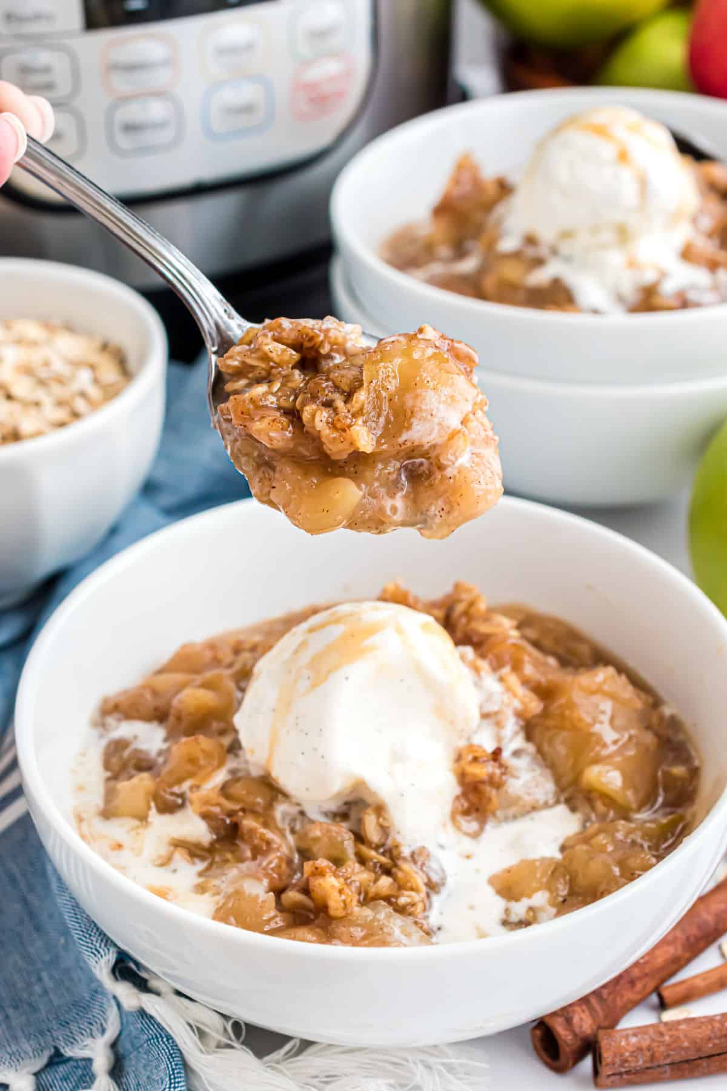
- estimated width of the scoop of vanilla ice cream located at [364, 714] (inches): 2.0
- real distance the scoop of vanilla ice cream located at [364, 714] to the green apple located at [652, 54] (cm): 36.3
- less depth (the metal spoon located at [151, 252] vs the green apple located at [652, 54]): metal spoon
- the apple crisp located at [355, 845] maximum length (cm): 14.6
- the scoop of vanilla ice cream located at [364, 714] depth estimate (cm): 45.1
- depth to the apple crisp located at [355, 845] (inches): 17.3
